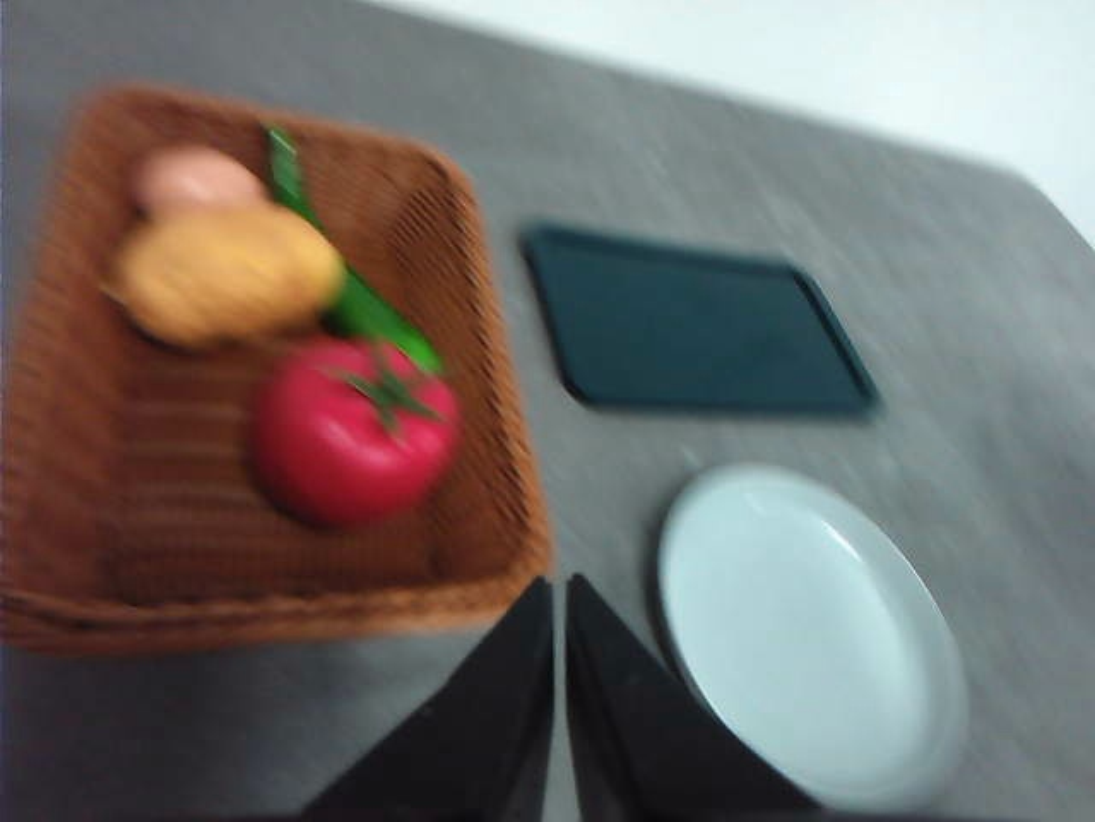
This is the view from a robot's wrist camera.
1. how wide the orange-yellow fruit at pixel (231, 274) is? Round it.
Roughly 6cm
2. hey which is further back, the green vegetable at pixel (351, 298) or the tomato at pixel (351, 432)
The green vegetable
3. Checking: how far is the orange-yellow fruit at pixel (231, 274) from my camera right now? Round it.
Roughly 34cm
